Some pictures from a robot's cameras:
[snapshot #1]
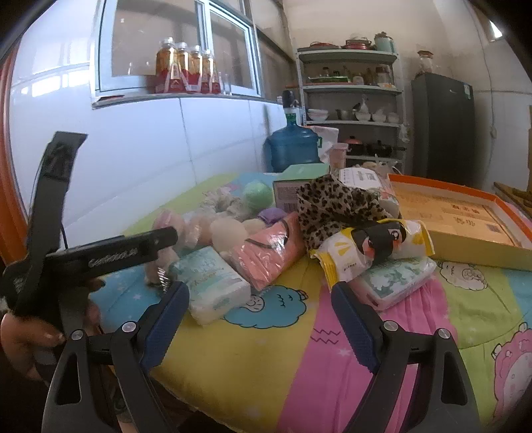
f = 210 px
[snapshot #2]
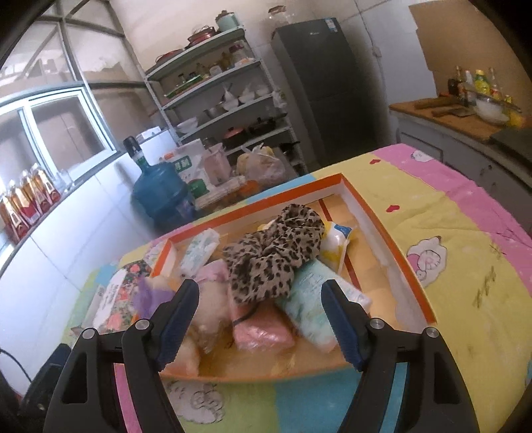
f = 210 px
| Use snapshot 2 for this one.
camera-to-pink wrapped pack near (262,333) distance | 14 cm. |
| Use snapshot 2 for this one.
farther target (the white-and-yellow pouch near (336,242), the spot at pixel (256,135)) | The spot at pixel (256,135). |
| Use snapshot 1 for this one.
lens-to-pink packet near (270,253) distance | 19 cm. |
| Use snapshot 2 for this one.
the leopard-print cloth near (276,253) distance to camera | 16 cm. |
